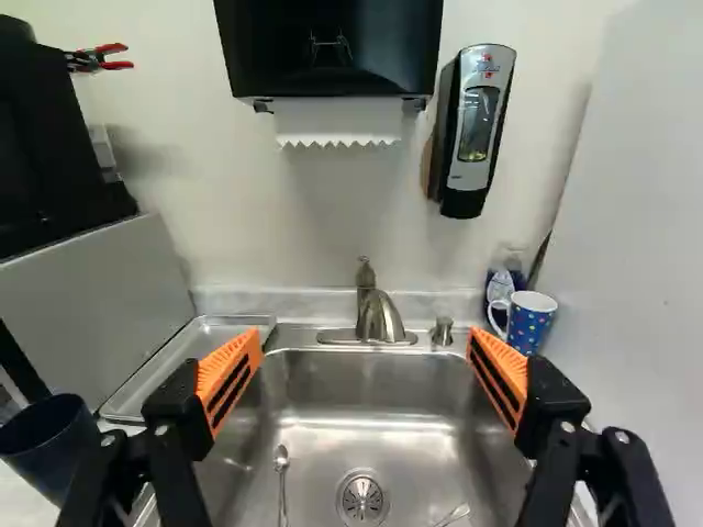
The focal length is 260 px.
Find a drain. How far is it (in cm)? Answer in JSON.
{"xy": [363, 500], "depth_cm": 55.2}
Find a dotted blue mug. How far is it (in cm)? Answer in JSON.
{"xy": [533, 321], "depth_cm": 55.1}
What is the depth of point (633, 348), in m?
0.390
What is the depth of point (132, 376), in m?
0.538
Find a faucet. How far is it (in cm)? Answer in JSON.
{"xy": [379, 316], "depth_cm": 44.8}
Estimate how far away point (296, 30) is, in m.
0.332
